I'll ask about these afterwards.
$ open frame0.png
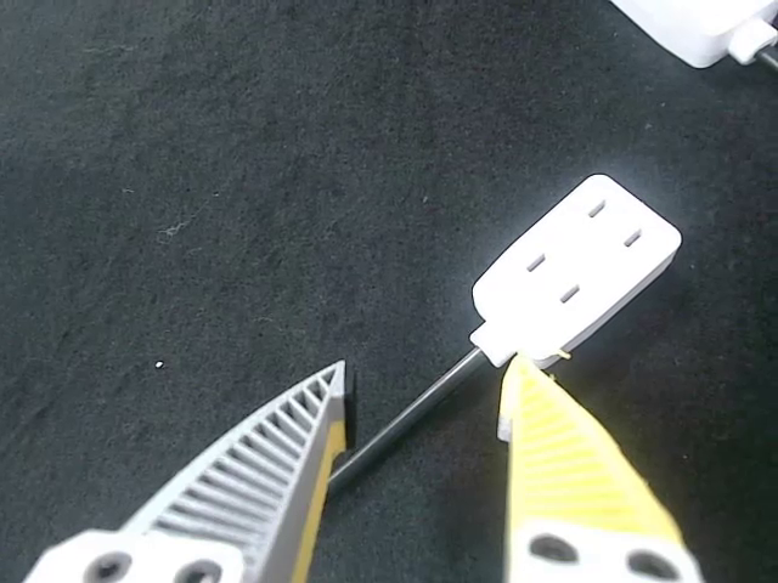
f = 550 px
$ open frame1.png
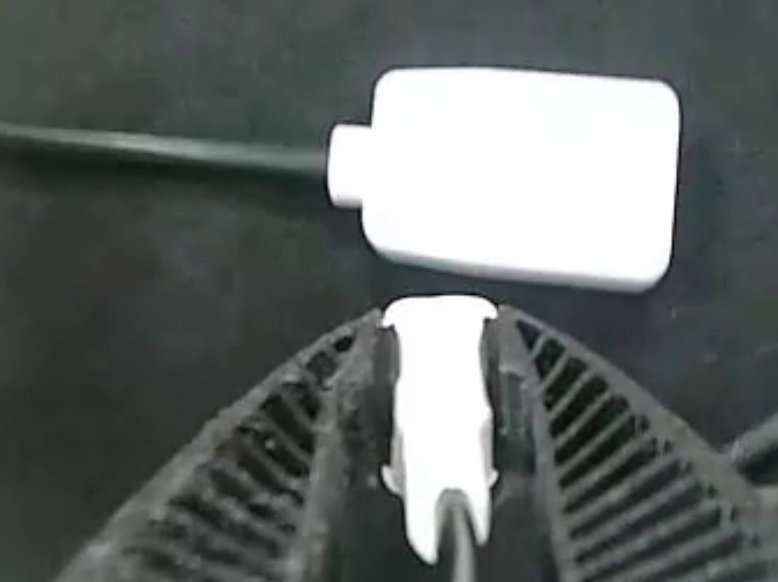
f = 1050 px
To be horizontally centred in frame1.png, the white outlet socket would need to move left.
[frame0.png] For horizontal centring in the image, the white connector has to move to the left.
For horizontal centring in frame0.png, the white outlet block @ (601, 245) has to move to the left.
